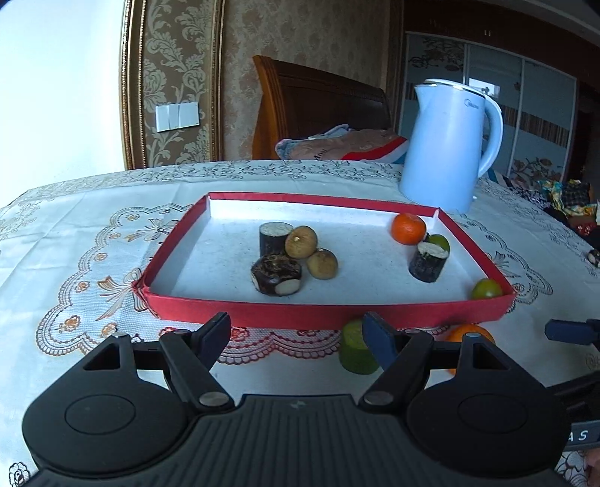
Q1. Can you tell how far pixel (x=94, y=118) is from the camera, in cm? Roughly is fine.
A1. 61 cm, roughly.

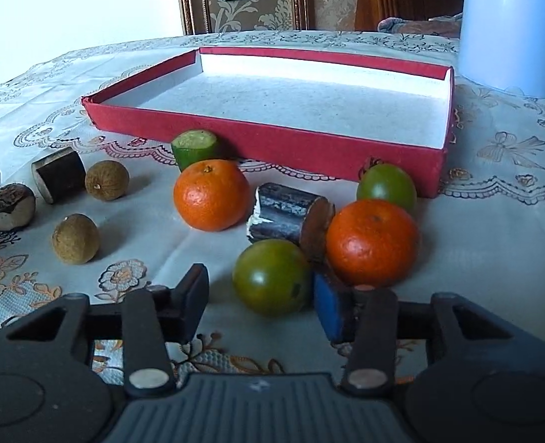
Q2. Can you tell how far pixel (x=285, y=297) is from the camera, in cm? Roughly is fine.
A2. 15 cm, roughly.

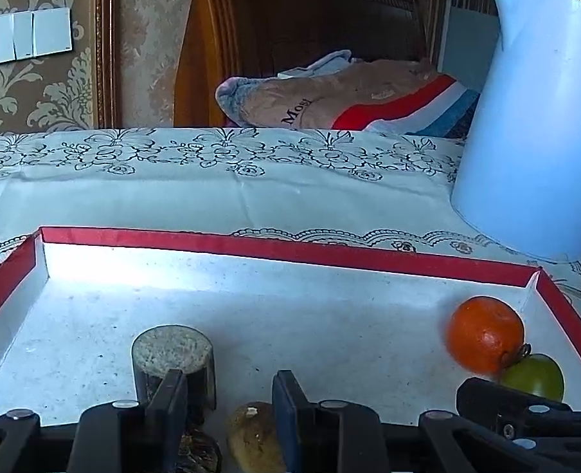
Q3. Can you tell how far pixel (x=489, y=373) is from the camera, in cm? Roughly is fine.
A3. 23 cm, roughly.

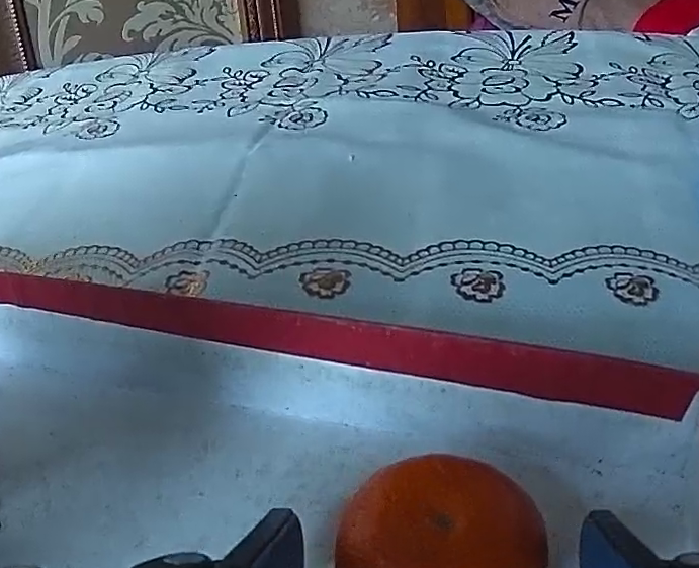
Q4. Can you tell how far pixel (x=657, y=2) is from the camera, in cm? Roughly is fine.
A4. 83 cm, roughly.

